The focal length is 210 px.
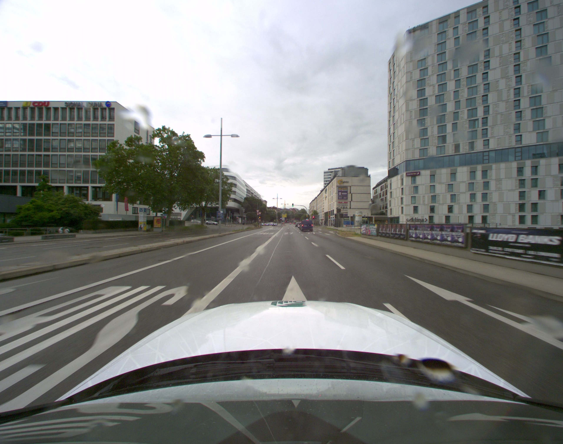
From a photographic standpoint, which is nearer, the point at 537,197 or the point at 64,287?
the point at 64,287

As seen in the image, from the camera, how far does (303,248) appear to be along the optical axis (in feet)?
41.3

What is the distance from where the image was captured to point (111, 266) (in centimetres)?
781

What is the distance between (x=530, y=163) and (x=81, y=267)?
262ft

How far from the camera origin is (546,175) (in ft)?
160

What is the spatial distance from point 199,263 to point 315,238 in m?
12.2

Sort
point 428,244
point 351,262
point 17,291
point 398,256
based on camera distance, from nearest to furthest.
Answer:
point 17,291 → point 351,262 → point 398,256 → point 428,244

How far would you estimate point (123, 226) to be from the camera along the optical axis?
3484 cm

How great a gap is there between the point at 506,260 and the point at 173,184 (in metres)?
35.7

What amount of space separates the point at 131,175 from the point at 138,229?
939 centimetres

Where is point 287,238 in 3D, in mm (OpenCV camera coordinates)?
(149, 1644, 19495)

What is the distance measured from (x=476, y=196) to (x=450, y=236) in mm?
63833

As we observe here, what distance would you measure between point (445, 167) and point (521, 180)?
15829 mm

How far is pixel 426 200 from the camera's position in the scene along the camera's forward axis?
6006 centimetres

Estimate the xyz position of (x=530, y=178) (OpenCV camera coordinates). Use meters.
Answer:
(58.22, -9.84, 50.03)

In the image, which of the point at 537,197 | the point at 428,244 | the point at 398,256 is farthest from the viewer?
the point at 537,197

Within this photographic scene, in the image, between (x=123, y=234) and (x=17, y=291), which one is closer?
(x=17, y=291)

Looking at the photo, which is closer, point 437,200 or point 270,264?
point 270,264

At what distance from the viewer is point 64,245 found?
16.0m

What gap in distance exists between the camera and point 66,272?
7189 millimetres

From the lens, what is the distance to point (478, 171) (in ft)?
179

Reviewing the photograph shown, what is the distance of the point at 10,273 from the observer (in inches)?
243

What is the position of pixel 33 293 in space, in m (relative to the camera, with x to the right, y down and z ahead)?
(-5.82, 1.66, 4.88)
